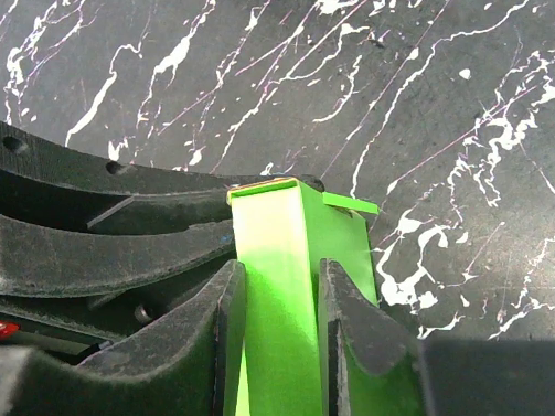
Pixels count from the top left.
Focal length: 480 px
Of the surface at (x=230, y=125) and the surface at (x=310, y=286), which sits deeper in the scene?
surface at (x=230, y=125)
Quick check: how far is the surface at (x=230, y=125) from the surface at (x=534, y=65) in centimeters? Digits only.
15.2
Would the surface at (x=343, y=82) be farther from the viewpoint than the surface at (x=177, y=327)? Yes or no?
Yes.
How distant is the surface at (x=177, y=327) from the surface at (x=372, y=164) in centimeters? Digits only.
15.4
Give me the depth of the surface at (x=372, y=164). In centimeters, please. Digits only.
22.5
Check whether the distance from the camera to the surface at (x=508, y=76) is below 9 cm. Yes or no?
No.
